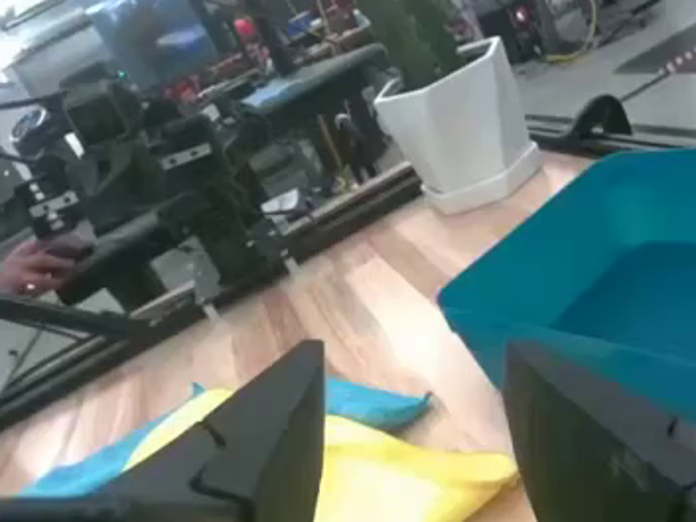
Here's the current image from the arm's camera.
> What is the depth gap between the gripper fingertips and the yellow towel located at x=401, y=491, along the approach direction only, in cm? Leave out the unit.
16.8
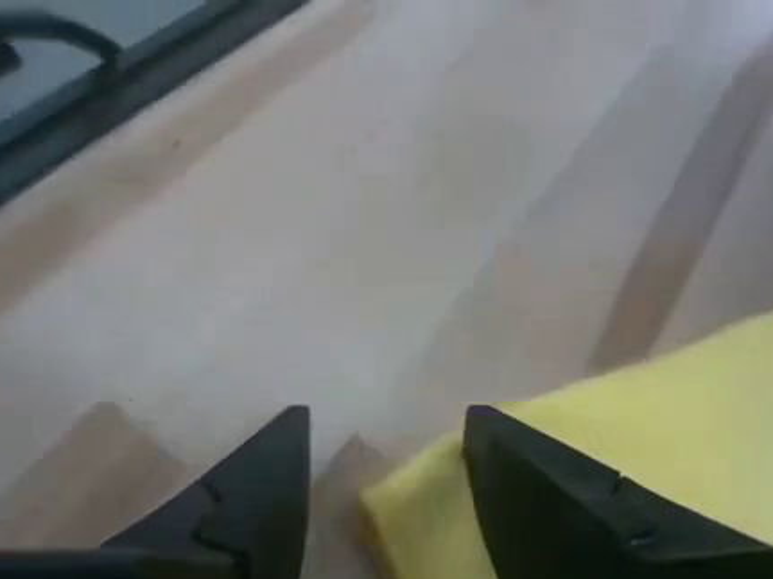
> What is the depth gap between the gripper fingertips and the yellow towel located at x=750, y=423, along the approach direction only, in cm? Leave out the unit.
1.5
